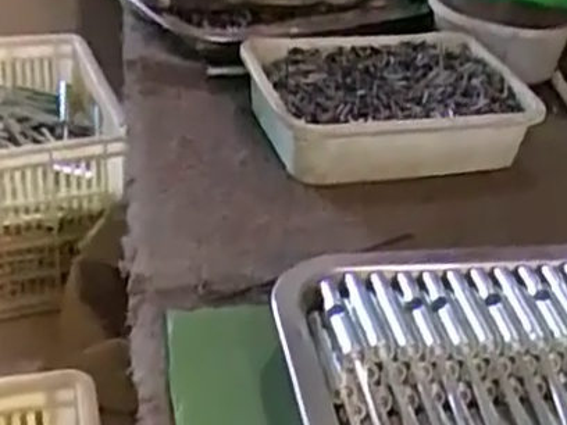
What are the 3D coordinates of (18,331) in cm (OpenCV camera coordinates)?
(-33.5, 15.2, 121.5)

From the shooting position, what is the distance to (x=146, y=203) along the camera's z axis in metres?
0.498

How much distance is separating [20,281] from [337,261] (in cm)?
83.8

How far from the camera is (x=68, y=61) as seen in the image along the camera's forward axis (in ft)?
4.288

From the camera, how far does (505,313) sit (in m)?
0.415

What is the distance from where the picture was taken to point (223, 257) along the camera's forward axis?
1.574 ft

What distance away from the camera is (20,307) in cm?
120.4

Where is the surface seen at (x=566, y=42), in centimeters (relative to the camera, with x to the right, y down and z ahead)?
(21.1, -12.7, 67.3)

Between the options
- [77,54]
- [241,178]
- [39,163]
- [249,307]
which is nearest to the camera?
[249,307]

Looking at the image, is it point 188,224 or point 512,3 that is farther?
point 512,3

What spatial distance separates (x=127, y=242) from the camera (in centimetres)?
47.5

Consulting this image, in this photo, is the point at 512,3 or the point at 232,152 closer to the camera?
the point at 232,152

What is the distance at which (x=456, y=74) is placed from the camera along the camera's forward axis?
0.608 metres

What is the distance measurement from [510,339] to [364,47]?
0.282m

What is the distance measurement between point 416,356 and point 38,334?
904mm

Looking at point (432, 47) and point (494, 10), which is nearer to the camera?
point (432, 47)

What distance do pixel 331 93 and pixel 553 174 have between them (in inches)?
5.93

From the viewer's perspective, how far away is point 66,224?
1177mm

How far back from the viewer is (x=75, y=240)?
1.167 metres

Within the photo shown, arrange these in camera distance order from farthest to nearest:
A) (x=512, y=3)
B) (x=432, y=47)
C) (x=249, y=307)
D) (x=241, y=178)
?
(x=512, y=3) → (x=432, y=47) → (x=241, y=178) → (x=249, y=307)

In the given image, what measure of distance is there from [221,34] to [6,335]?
696 mm

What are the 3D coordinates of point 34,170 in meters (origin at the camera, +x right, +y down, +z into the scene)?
(-0.300, -0.051, 1.159)

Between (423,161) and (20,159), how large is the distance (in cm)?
67.7
